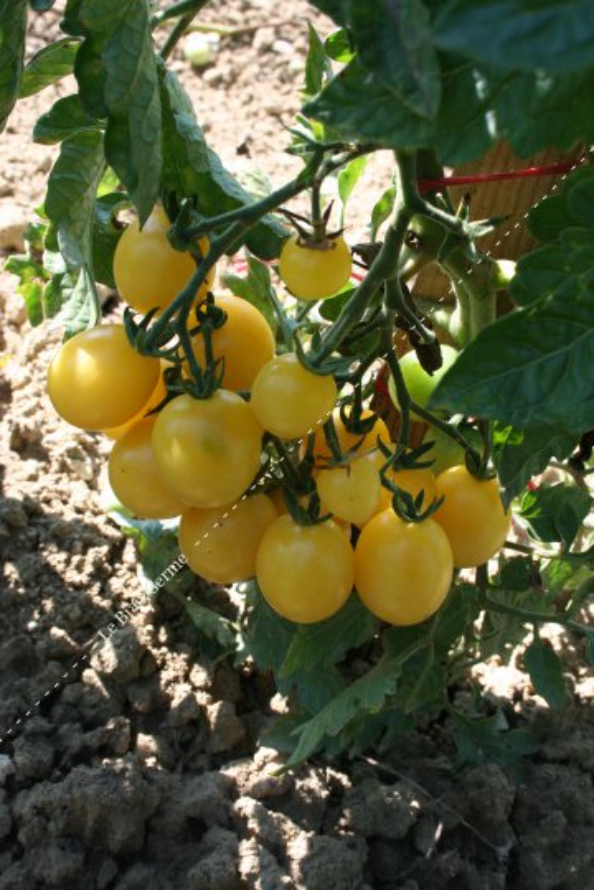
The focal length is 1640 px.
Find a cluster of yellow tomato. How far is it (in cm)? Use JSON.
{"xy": [230, 460], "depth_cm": 46.0}
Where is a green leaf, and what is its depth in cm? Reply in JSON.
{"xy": [205, 170], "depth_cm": 48.7}
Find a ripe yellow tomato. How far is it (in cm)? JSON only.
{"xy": [403, 567], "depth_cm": 48.8}
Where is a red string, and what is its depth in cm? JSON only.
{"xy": [497, 177], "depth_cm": 52.2}
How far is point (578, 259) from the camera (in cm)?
42.1
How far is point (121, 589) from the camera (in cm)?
68.9
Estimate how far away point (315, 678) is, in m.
0.57
